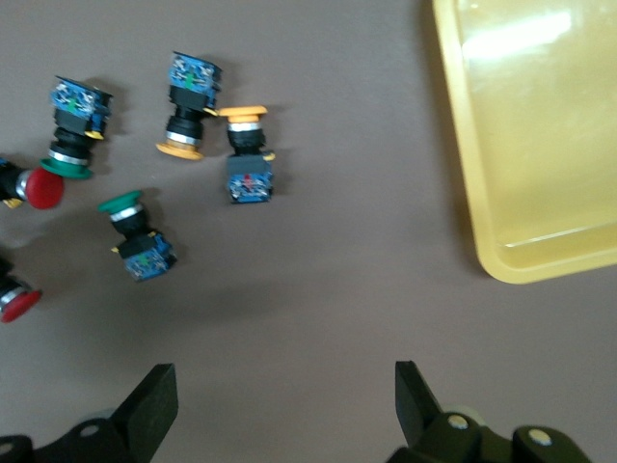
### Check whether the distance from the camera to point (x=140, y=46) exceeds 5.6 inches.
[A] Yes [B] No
A

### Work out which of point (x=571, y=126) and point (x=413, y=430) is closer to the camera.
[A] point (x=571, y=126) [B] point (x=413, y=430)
B

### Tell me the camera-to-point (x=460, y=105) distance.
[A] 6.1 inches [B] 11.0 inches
B

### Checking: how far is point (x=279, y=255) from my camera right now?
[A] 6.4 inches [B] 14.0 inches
B

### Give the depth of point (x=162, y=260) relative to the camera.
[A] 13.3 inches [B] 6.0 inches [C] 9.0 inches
A

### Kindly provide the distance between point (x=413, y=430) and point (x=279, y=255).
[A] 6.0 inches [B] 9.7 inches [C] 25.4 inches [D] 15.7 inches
B

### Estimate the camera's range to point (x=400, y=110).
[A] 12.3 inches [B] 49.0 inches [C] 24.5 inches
A

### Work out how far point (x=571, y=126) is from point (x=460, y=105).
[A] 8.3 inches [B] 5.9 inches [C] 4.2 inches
C

